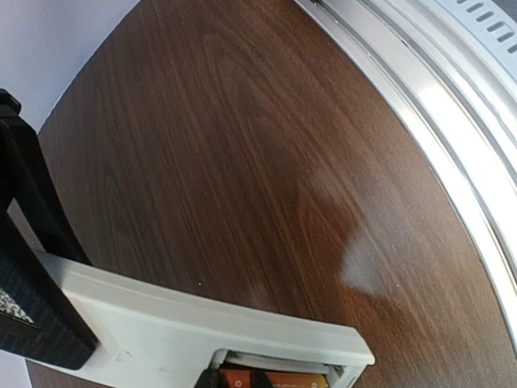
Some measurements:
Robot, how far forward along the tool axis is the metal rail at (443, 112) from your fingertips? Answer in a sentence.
The metal rail at (443, 112) is 11.3 cm ahead.
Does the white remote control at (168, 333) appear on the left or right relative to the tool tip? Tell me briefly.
Easy: left.
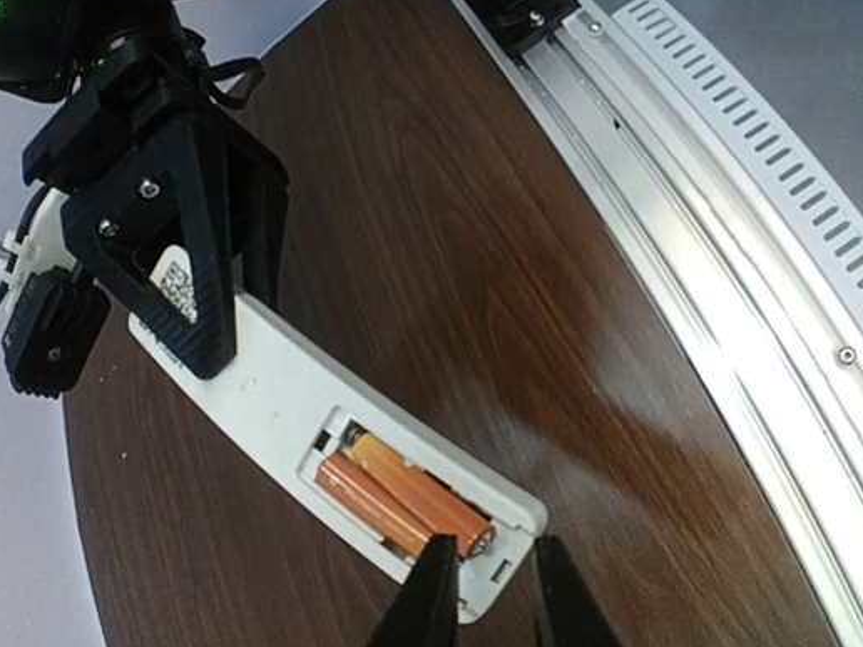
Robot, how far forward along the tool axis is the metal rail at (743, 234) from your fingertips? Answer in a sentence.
The metal rail at (743, 234) is 21.6 cm ahead.
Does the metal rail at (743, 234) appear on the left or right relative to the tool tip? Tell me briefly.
Easy: right.
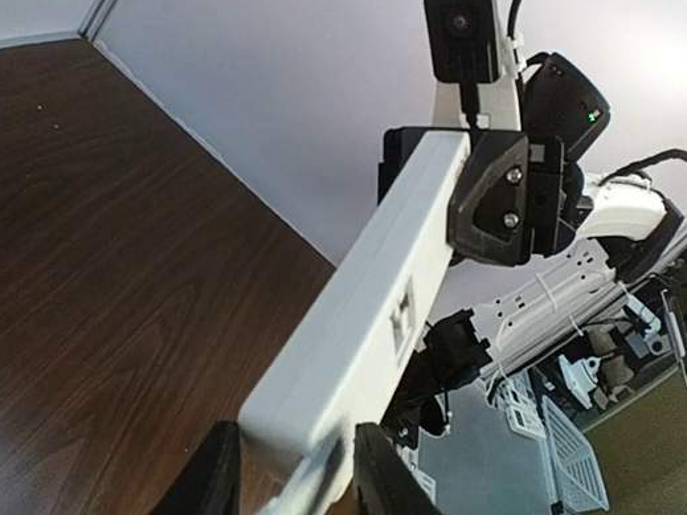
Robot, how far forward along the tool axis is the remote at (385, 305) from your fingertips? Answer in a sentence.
The remote at (385, 305) is 2.3 cm ahead.
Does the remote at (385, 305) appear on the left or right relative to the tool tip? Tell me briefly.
Easy: right.
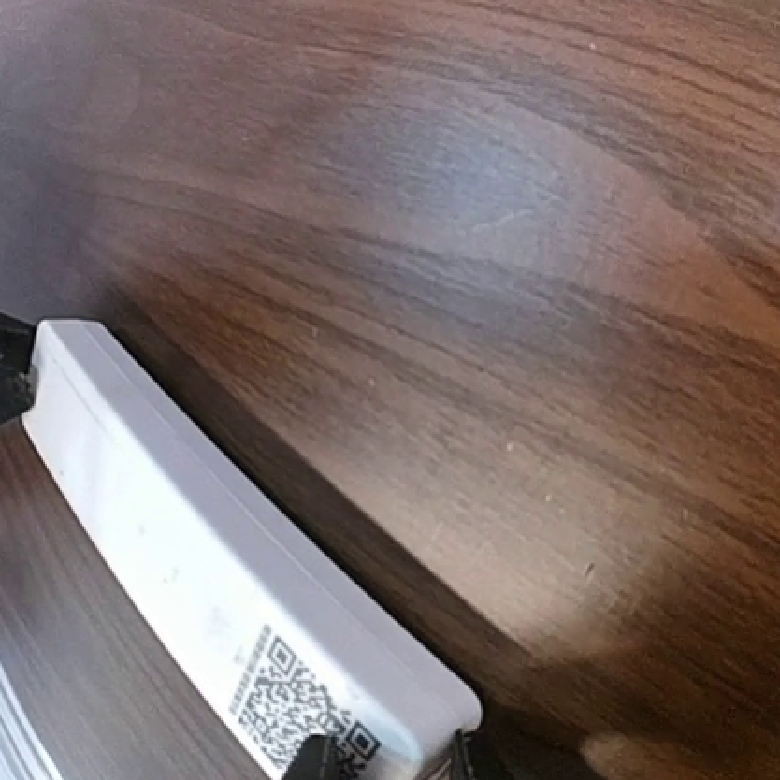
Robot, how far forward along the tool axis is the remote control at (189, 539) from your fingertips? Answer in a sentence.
The remote control at (189, 539) is 3.0 cm ahead.
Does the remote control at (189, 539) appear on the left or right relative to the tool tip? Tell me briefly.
Easy: left.
